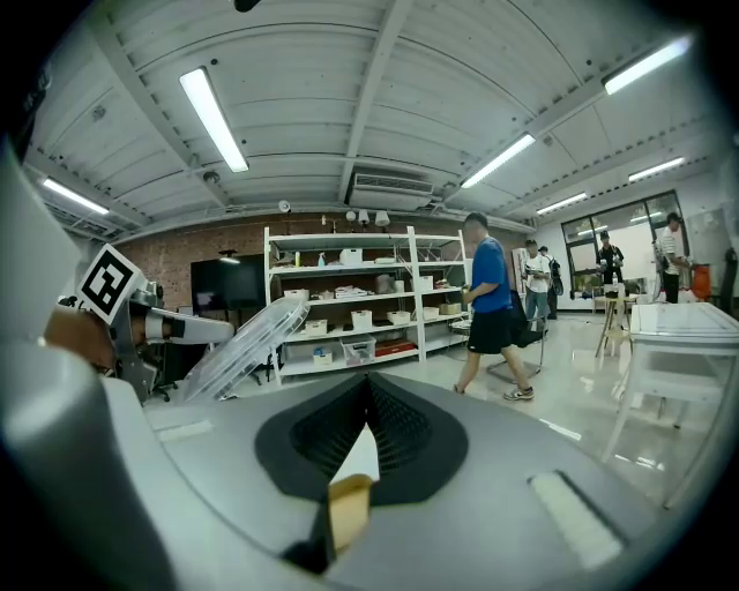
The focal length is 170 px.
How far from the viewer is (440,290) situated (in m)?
2.438

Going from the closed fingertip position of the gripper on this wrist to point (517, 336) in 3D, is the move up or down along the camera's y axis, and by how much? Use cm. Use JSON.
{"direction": "down", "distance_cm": 42.1}

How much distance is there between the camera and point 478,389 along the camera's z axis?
4.580 ft

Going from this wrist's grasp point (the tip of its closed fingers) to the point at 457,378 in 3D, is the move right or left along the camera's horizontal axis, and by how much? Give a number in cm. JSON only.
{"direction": "right", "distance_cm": 97.7}

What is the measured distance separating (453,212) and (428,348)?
2479 millimetres

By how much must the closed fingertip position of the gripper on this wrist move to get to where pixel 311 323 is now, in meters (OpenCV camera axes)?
(-0.672, 0.357, 1.828)

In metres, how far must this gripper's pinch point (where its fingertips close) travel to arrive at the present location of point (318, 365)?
2.213

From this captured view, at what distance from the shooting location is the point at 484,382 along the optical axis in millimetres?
1478

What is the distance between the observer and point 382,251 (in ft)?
9.442

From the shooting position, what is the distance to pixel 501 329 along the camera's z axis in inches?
43.29

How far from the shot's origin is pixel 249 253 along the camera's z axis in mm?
2368

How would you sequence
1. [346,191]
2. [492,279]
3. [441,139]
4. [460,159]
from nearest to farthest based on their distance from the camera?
[492,279] → [441,139] → [460,159] → [346,191]

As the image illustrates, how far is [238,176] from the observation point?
184.4 centimetres

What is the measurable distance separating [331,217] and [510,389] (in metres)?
3.247

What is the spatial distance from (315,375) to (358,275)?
1582 mm

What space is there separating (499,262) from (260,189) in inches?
126.47

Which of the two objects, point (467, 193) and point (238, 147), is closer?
point (238, 147)

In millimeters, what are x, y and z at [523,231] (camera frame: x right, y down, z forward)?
(4290, -1590, 3821)

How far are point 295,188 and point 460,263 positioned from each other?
288.1 cm

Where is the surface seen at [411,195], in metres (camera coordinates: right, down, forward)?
(0.647, -1.442, 2.494)

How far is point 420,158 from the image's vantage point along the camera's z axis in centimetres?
203.4

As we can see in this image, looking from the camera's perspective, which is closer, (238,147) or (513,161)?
(238,147)

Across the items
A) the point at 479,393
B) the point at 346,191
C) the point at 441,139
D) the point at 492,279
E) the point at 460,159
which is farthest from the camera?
the point at 346,191

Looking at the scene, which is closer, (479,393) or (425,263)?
(479,393)

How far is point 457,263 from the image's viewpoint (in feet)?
8.394

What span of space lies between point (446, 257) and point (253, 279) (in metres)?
3.185

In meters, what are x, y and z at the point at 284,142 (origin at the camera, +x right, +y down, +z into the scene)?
(-0.975, -1.666, 1.529)
